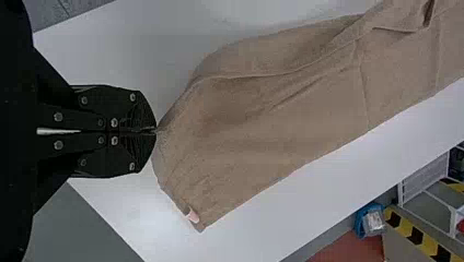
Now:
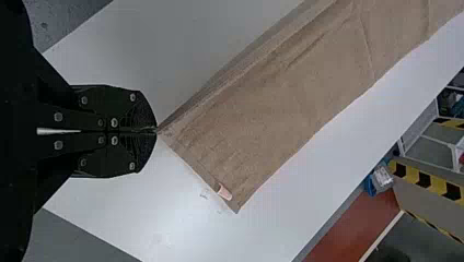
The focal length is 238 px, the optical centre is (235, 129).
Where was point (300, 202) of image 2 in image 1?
[281, 219]
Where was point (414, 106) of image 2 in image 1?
[418, 156]
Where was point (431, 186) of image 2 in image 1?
[422, 244]
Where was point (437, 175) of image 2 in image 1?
[431, 235]
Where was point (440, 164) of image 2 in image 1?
[437, 224]
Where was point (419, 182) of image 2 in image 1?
[411, 237]
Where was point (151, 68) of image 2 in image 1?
[173, 53]
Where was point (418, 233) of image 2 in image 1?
out of view
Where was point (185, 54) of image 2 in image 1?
[207, 48]
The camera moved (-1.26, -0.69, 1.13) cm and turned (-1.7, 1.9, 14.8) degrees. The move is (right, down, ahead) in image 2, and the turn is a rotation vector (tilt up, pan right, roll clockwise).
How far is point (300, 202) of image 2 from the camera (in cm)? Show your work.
Match in image 1: (281, 219)
Lens distortion: small
Corrected for the turn = (281, 219) rotated by (1.7, -1.9, -14.8) degrees = (293, 197)
Disparity in x = 293 − 300 = -7 px, too small to triangulate
Depth ≈ 50.8 cm
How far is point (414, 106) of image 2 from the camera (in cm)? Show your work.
Match in image 1: (418, 156)
Lens distortion: small
Corrected for the turn = (418, 156) rotated by (1.7, -1.9, -14.8) degrees = (406, 103)
Disparity in x = 406 − 414 = -8 px, too small to triangulate
Depth ≈ 60.9 cm
